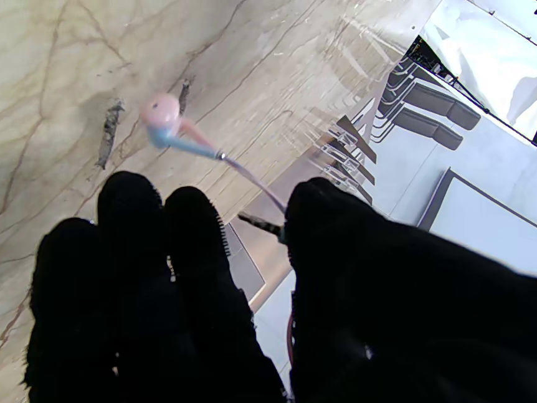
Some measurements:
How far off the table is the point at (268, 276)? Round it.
11 cm.
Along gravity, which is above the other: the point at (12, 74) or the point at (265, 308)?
The point at (265, 308).
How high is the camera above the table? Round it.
11 cm.
